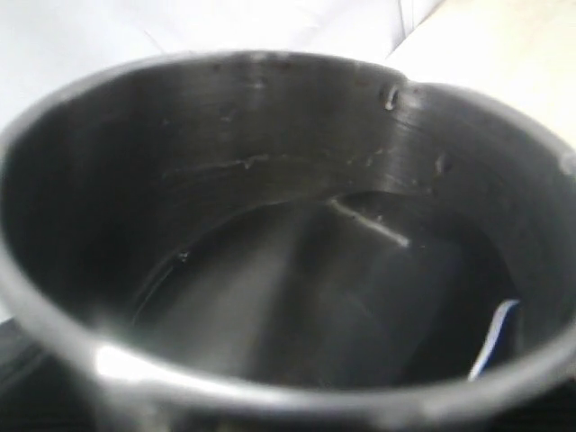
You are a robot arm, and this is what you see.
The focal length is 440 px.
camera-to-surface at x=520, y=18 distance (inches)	24.6
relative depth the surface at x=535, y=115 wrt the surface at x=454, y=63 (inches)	-5.8
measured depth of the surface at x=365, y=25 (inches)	25.9
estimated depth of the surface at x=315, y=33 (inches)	22.9
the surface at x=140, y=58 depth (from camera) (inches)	16.3
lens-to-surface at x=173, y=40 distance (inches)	17.1
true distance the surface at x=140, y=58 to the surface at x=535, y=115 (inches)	15.3
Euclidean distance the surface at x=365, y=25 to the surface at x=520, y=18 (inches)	8.3
